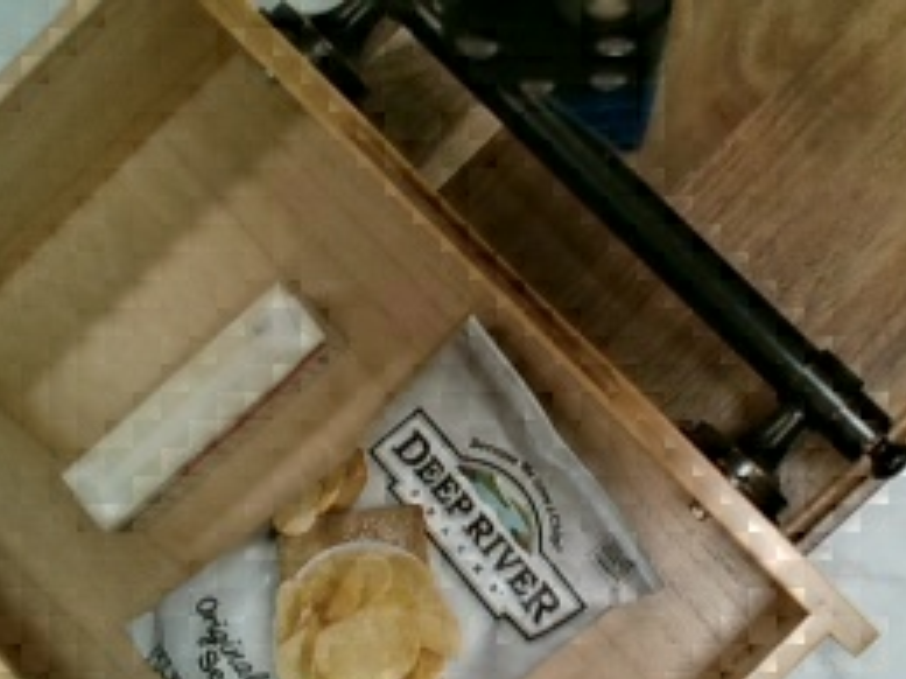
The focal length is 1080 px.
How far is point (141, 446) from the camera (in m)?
0.432
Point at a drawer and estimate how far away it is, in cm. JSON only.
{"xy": [176, 351], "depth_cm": 46.7}
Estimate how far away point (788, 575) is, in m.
0.352
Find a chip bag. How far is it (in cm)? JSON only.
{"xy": [404, 614], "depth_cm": 40.8}
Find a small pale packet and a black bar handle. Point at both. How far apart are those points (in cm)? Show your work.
Small pale packet: pixel (194, 407), depth ~ 43.0 cm
Black bar handle: pixel (666, 264), depth ~ 39.2 cm
Gap across the image ~ 19.2 cm
Depth gap = 43.0 - 39.2 = 3.8 cm
Total distance = sqrt(gap across the image**2 + depth gap**2) = sqrt(19.2**2 + 3.8**2) = 19.6 cm
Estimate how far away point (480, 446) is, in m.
0.425
